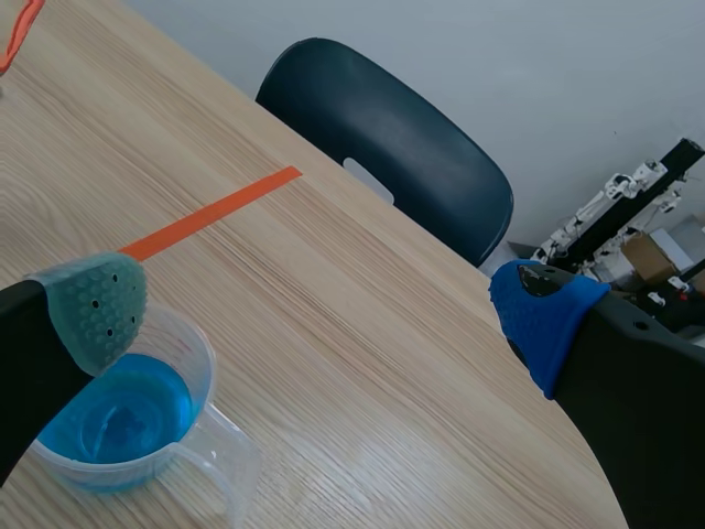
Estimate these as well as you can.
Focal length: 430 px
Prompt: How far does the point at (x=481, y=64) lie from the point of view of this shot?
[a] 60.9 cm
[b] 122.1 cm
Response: b

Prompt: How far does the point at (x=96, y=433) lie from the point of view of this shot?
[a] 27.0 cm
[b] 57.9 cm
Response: a

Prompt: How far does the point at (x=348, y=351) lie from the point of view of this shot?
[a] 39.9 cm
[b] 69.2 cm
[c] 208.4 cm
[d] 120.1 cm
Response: a

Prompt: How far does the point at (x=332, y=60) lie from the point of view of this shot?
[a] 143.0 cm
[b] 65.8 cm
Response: b

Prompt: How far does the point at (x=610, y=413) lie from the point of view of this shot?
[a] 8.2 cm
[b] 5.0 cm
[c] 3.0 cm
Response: a

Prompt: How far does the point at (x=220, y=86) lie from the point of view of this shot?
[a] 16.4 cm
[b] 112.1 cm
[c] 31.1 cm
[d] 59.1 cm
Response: d

